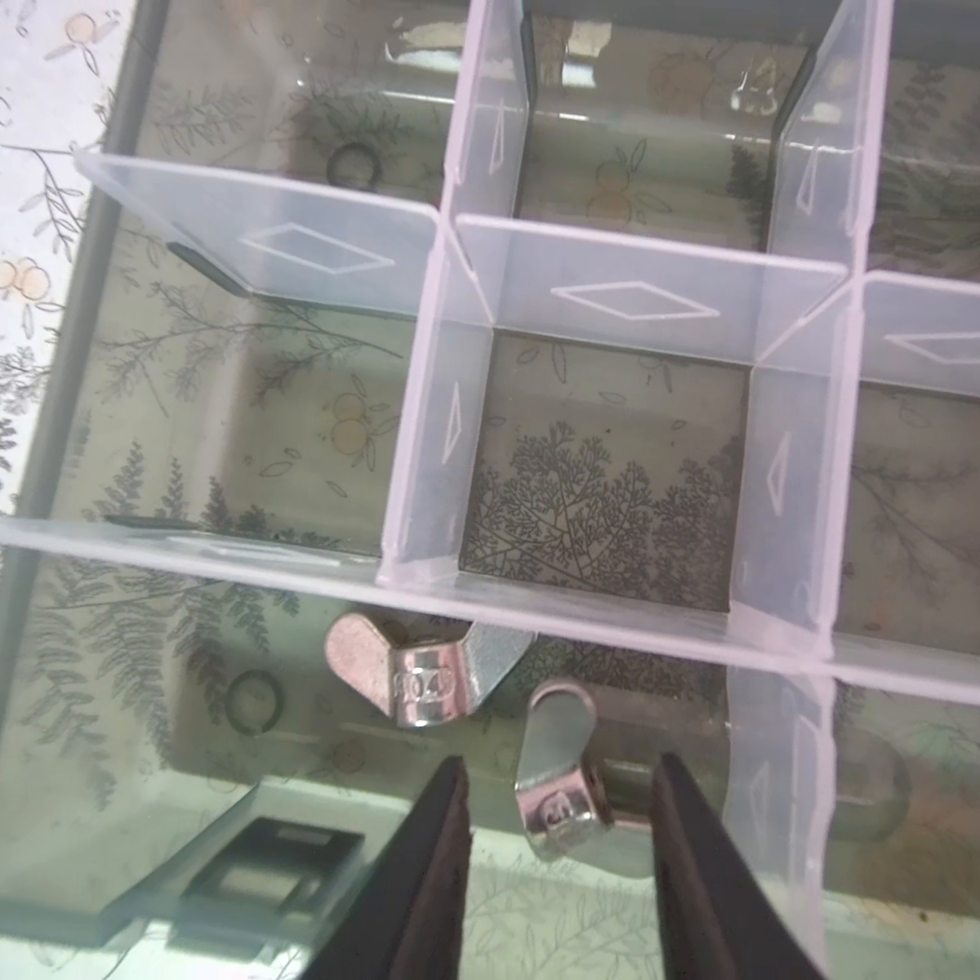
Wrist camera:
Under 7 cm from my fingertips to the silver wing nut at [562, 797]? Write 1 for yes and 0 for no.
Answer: 1
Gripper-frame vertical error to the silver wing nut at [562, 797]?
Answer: down: 2.5 cm
